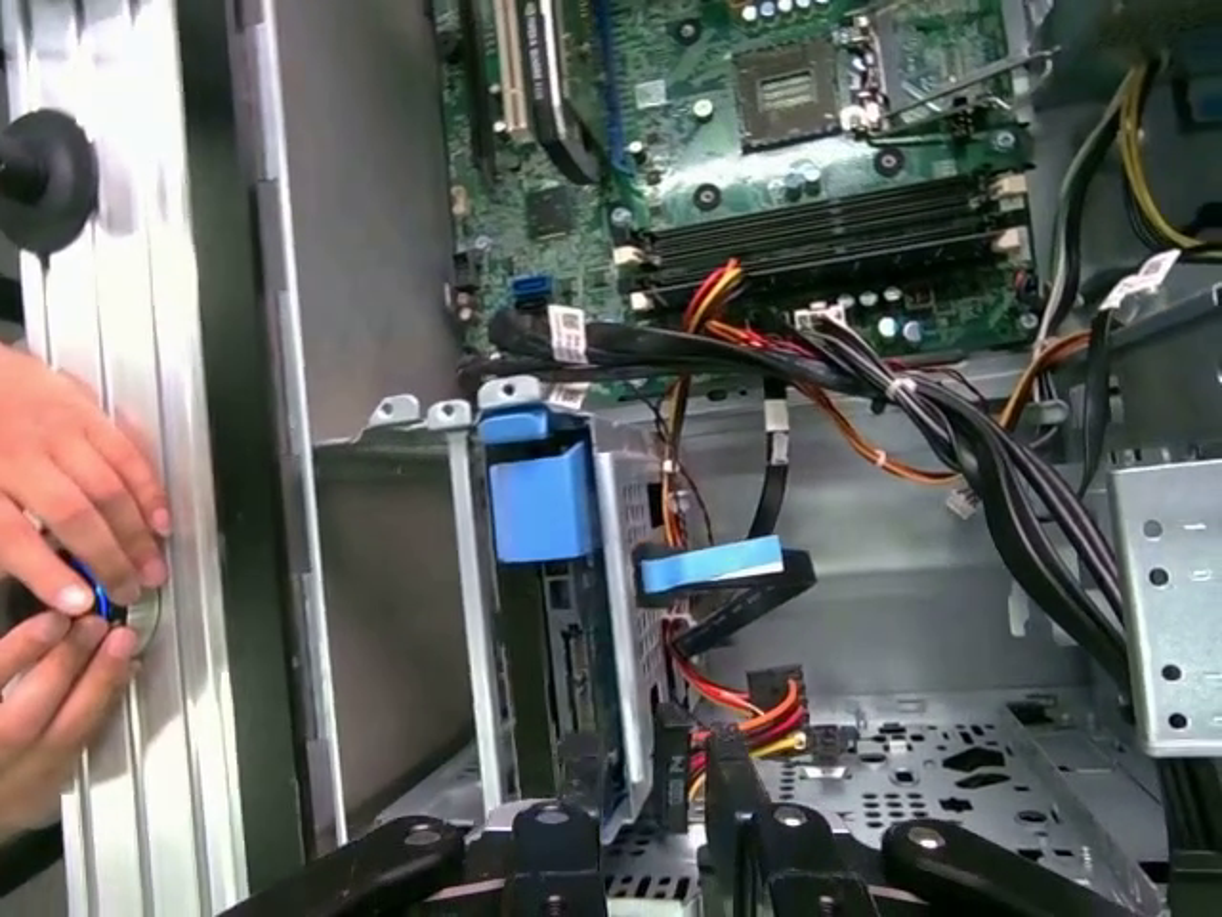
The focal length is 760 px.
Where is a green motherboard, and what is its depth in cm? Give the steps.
Pixel: (739, 134)
Endpoints: (451, 177), (1020, 177)
Size in the image = 1020 - 451 = 569 px
Real size ≈ 24.1 cm
Depth = focal length · real size / size in the image = 760 · 24.1 / 569 = 32.2 cm
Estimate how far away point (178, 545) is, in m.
0.419
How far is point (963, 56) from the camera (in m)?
0.298
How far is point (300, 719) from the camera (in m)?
0.199
